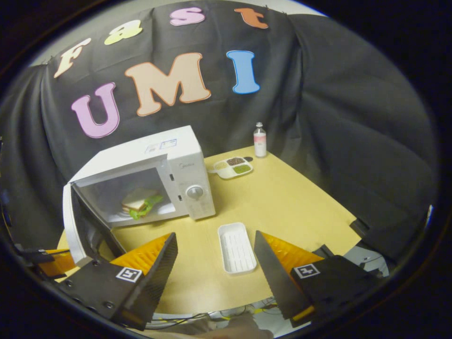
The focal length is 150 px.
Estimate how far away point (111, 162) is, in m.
0.369
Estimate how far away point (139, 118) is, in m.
0.622
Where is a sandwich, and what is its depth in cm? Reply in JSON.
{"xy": [139, 201], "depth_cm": 44.0}
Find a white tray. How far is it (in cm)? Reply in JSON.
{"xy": [236, 247], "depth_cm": 33.6}
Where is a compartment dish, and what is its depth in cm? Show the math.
Position in the image: (233, 167)
Edge pixels: (215, 173), (249, 162)
Size in pixels = sqrt((249 - 215)^2 + (173 - 162)^2) = 36 px
True size: about 16.7 cm
Depth = focal length * true size / size in pixels = 150 * 16.7 / 36 = 69.6 cm
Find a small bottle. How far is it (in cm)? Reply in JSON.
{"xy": [260, 139], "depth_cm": 67.3}
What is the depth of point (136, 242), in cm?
39.7
